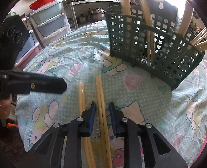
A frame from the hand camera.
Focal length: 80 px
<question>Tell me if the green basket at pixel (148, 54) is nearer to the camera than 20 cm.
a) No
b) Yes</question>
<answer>b) Yes</answer>
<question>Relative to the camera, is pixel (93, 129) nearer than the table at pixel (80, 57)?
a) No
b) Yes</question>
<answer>b) Yes</answer>
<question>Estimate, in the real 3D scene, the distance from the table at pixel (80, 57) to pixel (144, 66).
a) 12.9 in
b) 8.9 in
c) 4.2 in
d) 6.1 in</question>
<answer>d) 6.1 in</answer>
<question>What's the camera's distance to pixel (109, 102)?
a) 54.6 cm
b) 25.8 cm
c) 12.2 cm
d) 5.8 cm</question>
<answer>c) 12.2 cm</answer>
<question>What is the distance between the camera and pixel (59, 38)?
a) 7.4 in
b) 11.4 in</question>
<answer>b) 11.4 in</answer>
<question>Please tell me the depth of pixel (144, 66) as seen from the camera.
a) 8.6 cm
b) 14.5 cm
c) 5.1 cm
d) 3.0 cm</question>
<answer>b) 14.5 cm</answer>
